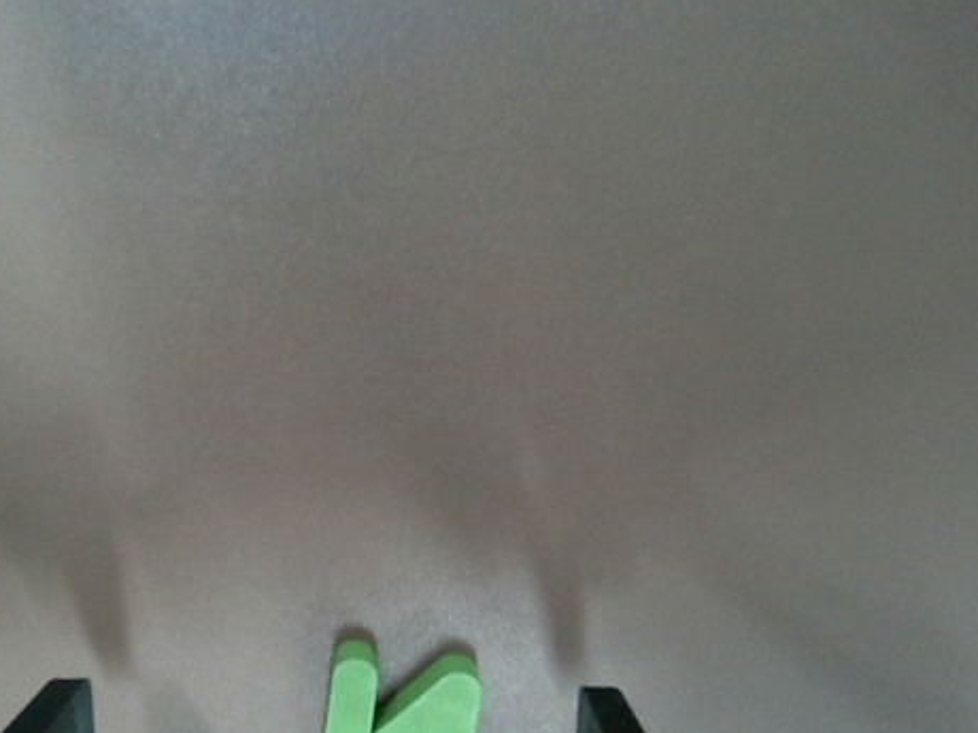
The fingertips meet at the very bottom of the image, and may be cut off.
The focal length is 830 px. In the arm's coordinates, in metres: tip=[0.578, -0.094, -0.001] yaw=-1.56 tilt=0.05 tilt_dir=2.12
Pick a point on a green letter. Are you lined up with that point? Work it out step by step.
Green letter: at (430, 714)
Where the gripper would land: (335, 726)
Gap right in the picture ~ 0.019 m
Gap up in the picture ~ 0.003 m
Picture right, in the arm's axes = (cos(yaw), sin(yaw)) = (cos(-1.56), sin(-1.56)) = (0.011, -1.000)
Picture up, in the arm's axes = (-sin(yaw), cos(yaw)) = (1.000, 0.011)
Move = gap right * picture right + gap up * picture up = 0.019 * (0.011, -1.000) + 0.003 * (1.000, 0.011) = (0.003, -0.019) m
Target = tip + move = (0.578, -0.094) + (0.003, -0.019) = (0.581, -0.113) m
Length of the move = sqrt(0.003**2 + (-0.019)**2) = 0.019 m
Lined up (within 0.02 m)? 0.019 < 0.02, so yes
